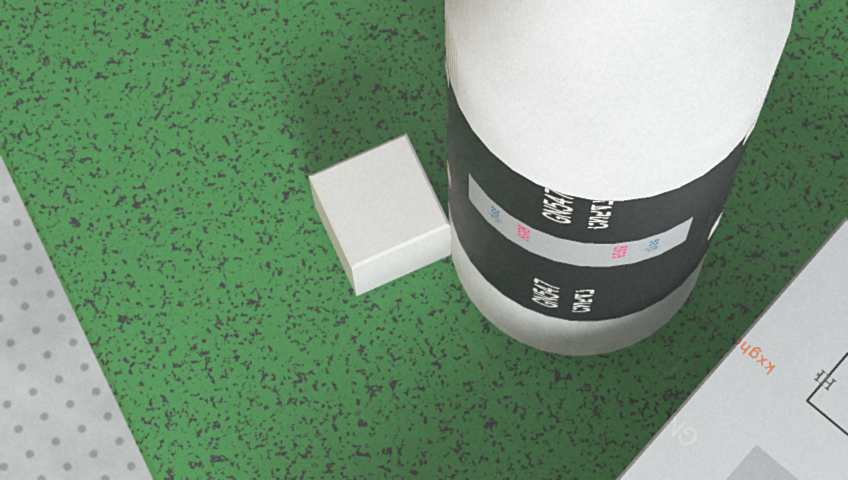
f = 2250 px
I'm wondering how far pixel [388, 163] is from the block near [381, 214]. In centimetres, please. 1.5
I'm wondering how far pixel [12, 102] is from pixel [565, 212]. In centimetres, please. 22.4
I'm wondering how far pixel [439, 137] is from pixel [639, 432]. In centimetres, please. 10.7
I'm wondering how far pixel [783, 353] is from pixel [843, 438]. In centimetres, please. 2.7
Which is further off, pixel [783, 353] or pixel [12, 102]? pixel [12, 102]
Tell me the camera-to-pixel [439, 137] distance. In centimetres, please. 67.5
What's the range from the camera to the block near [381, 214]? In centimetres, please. 63.6
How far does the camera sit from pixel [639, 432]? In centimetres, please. 64.8
